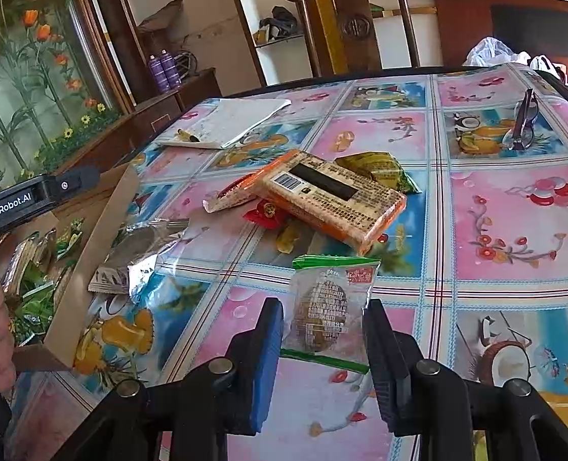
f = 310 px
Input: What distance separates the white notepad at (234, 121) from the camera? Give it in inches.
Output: About 20.4 in.
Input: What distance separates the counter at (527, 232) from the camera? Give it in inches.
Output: About 6.6 in.
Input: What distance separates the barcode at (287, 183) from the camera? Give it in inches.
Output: About 9.5 in.
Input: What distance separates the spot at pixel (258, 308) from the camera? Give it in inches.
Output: About 8.0 in.
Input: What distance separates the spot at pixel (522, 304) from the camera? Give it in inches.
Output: About 5.4 in.
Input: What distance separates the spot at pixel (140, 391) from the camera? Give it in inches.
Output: About 2.7 in.
